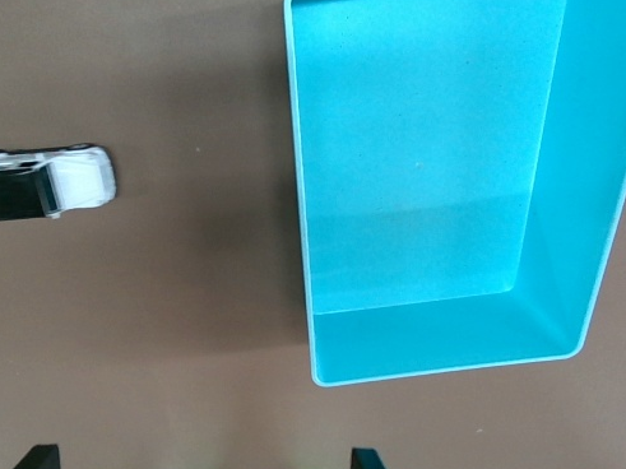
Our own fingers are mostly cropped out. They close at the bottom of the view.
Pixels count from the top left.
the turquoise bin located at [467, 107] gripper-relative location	right by 206 mm, then up by 178 mm, then forward by 278 mm
